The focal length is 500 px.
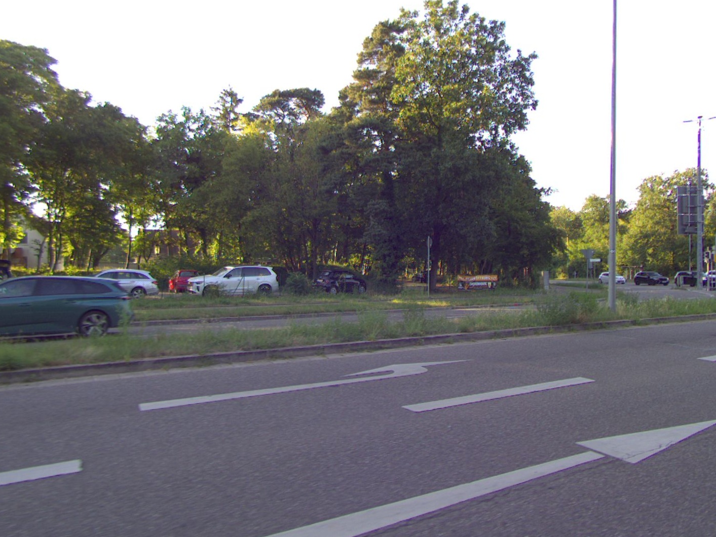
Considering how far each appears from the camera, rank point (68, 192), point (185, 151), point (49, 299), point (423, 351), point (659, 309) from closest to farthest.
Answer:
1. point (423, 351)
2. point (49, 299)
3. point (659, 309)
4. point (68, 192)
5. point (185, 151)

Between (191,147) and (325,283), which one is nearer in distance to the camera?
(325,283)

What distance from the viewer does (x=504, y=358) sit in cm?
778

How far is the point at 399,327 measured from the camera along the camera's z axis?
9.82 metres

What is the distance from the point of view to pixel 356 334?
8945 millimetres

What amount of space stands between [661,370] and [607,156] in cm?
848

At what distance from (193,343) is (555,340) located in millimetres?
6613

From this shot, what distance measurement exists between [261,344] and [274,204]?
2777 cm

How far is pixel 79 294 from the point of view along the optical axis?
11.3m

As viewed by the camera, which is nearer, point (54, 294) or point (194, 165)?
point (54, 294)

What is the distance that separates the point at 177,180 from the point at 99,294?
31632 millimetres

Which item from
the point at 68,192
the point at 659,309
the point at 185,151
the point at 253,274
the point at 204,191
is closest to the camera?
the point at 659,309

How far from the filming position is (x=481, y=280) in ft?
115

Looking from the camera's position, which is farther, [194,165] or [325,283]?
[194,165]

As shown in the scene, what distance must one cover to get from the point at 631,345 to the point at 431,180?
20242 millimetres

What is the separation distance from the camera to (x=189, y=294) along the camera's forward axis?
2324 centimetres

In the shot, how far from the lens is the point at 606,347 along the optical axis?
8801 mm

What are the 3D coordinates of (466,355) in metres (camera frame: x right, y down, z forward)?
(1.73, 1.33, 8.00)

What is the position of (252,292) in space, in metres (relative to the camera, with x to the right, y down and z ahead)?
(-5.43, 1.16, 25.42)

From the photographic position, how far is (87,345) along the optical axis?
6.86 m

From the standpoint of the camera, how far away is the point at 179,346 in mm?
7309

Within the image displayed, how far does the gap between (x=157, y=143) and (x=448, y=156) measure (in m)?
21.8

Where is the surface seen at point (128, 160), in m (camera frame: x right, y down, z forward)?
(-19.52, -8.85, 41.86)
